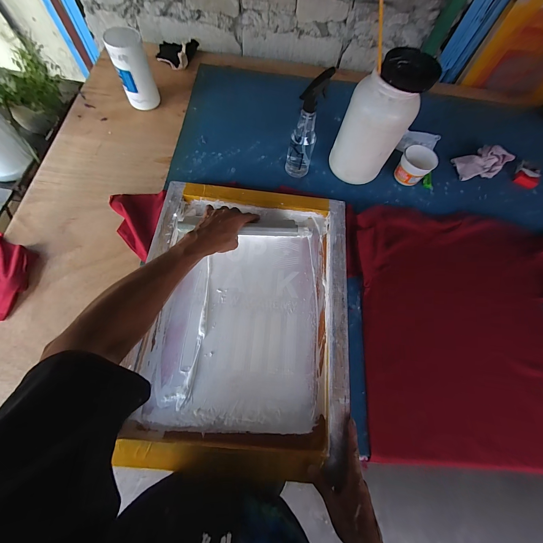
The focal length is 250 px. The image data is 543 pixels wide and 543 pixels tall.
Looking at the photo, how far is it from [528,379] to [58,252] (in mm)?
1207

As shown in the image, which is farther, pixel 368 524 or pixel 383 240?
pixel 383 240

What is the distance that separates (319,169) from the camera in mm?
736

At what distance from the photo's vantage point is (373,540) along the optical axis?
1.188 feet

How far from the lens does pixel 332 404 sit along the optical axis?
47.6cm

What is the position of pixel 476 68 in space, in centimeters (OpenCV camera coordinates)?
(81.1, -80.5, 97.9)

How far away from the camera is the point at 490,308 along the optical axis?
734 mm

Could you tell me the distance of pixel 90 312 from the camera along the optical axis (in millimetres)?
301

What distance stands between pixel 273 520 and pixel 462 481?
1.623 m

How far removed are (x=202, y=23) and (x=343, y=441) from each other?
1.415 meters

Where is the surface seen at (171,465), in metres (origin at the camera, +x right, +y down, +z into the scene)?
(-0.171, 0.330, 0.421)

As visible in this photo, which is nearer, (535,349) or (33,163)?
(535,349)

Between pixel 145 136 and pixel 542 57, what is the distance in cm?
142.0

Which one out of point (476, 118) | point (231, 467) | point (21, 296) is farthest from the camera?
point (476, 118)

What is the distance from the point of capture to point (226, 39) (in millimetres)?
982

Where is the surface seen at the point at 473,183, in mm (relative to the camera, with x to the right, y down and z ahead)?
(626, -272, 765)

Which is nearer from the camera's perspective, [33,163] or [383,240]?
[383,240]

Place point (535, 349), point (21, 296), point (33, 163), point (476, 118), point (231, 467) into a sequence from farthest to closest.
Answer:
point (476, 118)
point (33, 163)
point (535, 349)
point (21, 296)
point (231, 467)

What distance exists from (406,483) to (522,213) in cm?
136.0

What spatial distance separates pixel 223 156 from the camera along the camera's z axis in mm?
730

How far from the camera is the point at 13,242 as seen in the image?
58.3cm

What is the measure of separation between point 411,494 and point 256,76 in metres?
2.001

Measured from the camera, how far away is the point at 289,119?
0.784 meters
